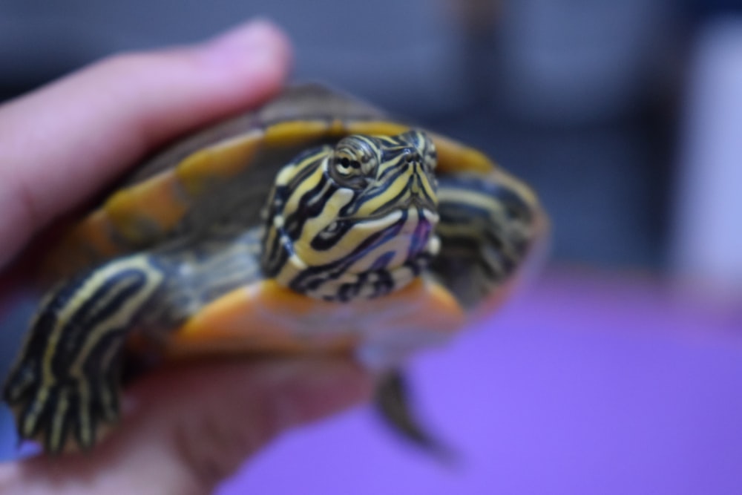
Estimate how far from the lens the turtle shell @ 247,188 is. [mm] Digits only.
184

